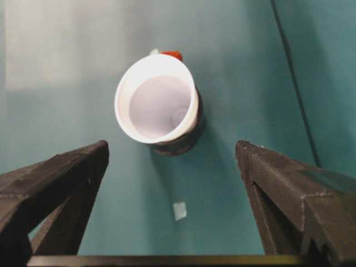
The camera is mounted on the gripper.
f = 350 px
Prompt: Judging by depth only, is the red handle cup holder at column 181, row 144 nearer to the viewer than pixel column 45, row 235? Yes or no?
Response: no

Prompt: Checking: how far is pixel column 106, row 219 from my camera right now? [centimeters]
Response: The camera is 37.2 centimeters from pixel column 106, row 219.

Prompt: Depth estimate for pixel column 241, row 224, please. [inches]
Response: 14.2 inches.

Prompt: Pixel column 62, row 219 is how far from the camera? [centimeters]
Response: I'd say 9.7 centimeters.

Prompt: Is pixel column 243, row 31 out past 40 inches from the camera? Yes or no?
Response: no

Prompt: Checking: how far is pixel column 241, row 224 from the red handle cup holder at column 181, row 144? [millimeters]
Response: They're about 104 millimeters apart.

